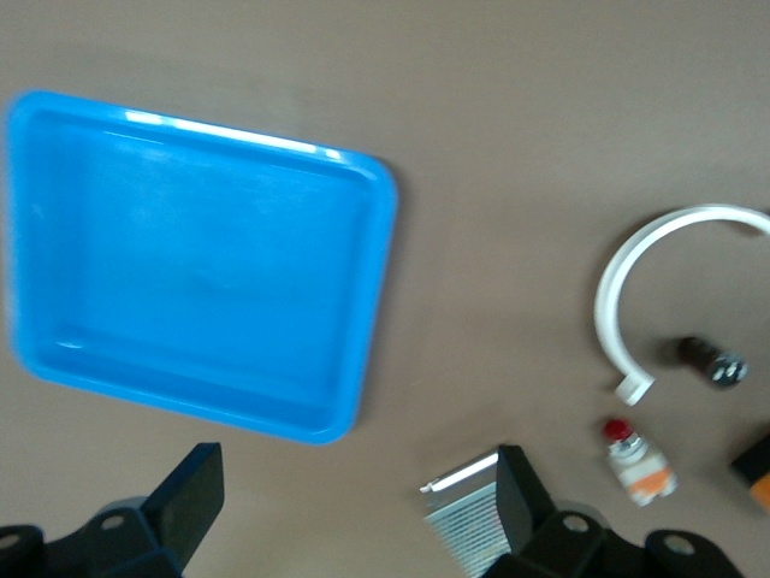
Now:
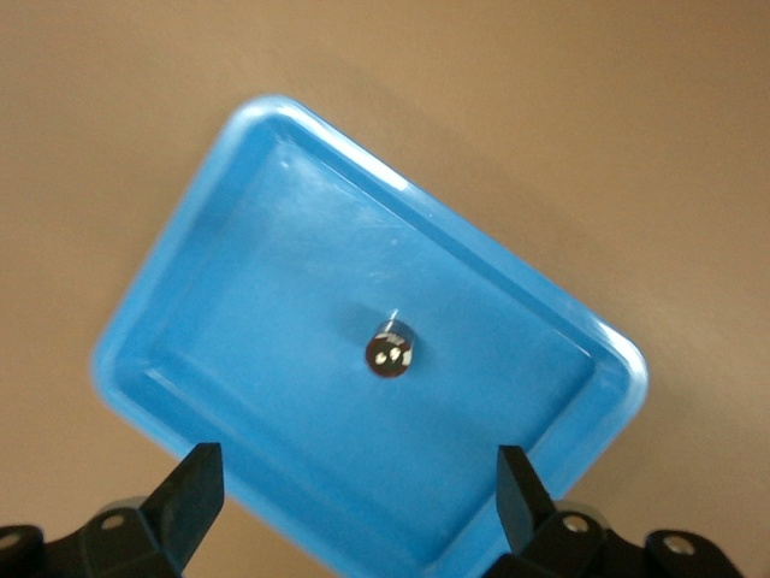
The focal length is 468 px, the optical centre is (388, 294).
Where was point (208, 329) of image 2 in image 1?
[90, 296]
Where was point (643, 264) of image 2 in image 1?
[363, 93]
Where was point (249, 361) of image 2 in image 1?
[129, 307]
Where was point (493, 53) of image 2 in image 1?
out of view
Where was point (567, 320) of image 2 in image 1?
[310, 163]
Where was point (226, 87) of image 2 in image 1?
[3, 106]
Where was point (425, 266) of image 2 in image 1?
[208, 175]
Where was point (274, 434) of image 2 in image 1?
[174, 353]
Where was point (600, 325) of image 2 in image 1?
[332, 152]
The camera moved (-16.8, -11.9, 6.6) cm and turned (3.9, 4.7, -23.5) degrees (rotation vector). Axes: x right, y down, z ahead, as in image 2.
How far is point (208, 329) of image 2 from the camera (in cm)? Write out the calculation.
Match in image 1: (90, 296)
Lens distortion: small
Without the rotation = (90, 296) rotated by (-3.9, -4.7, 23.5) degrees = (55, 195)
Disparity in x = 55 − 208 = -153 px
Pixels from centre = 55 − 388 = -333 px
Depth = (focal length × move right − pixels from centre × move ahead) ÷ disparity = (468 × (-16.8) − (-333) × 6.6) ÷ (-153) = (-7862.4 − (-2197.8)) ÷ (-153) = -5664.6 ÷ (-153) = 37.0 cm
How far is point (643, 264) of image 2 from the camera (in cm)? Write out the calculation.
Match in image 1: (363, 93)
Lens distortion: small
Without the rotation = (363, 93) rotated by (-3.9, -4.7, 23.5) degrees = (401, 128)
Disparity in x = 401 − 643 = -242 px
Pixels from centre = 401 − 388 = 13 px
Depth = (focal length × move right − pixels from centre × move ahead) ÷ disparity = (468 × (-16.8) − 13 × 6.6) ÷ (-242) = (-7862.4 − 85.8) ÷ (-242) = -7948.2 ÷ (-242) = 32.8 cm
